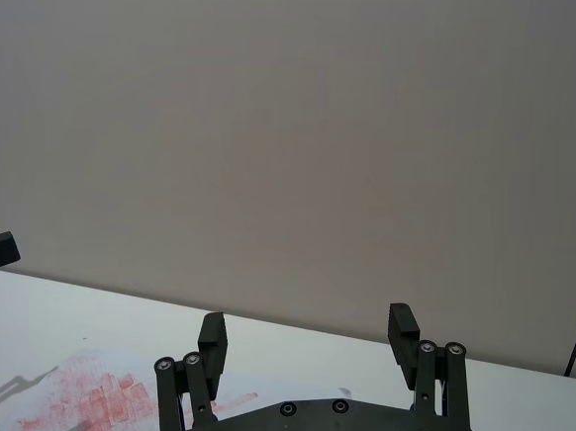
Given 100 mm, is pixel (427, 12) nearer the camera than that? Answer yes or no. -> No.
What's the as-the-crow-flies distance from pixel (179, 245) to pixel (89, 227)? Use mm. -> 127
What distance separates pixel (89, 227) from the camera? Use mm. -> 497
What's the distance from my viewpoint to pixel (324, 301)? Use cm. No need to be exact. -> 44
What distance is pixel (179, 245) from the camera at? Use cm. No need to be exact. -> 47
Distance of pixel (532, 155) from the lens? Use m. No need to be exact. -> 0.32
